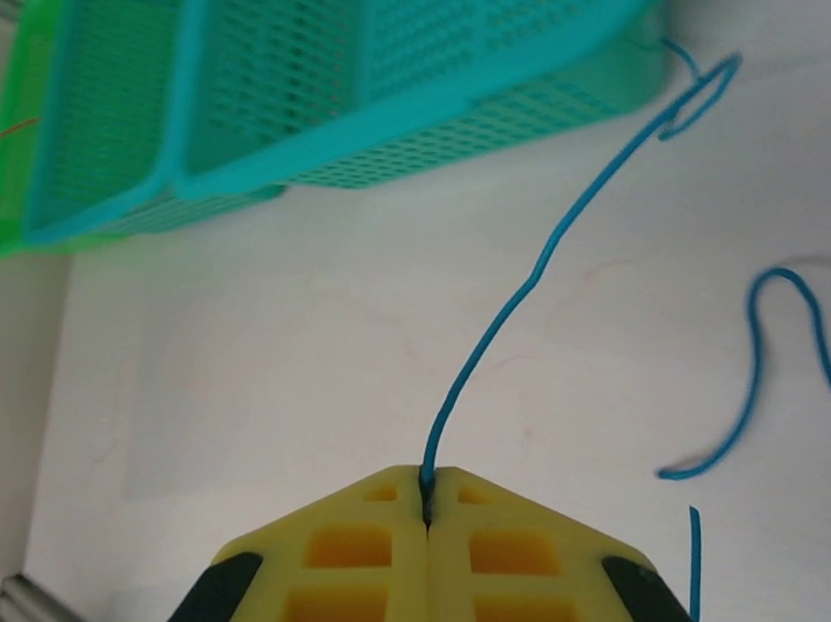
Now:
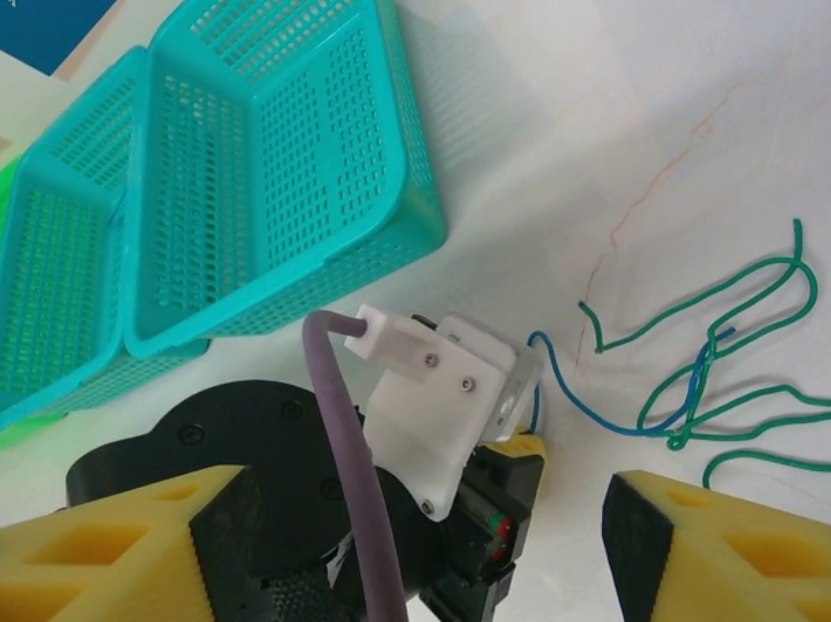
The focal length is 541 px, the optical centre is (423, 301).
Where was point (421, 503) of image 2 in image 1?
out of view
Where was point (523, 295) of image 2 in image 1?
[790, 217]
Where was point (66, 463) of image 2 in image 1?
[132, 285]
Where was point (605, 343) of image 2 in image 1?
out of view
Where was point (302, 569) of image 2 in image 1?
moved
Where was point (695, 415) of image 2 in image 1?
out of view
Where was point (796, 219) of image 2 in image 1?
out of view
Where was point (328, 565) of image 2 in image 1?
out of view
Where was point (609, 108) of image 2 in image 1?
out of view
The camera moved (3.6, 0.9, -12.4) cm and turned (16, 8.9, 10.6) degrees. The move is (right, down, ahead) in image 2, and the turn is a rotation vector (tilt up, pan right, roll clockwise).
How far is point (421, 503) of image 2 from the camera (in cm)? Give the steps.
Match in image 1: out of view, so can't triangulate
Depth by eye: about 20.5 cm
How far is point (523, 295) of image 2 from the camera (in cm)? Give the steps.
Match in image 1: (790, 217)
Lens distortion: small
Corrected for the turn = (790, 217) rotated by (-16, -8.9, -10.6) degrees = (667, 317)
Shift in x = 667 - 523 = 144 px
Pixels from centre = 667 - 423 = 244 px
Depth = (focal length * move right - pixels from centre * move ahead) / shift = (541 * 3.6 - 244 * (-12.4)) / 144 = (1947.6 - (-3025.6)) / 144 = 4973.2 / 144 = 34.5 cm
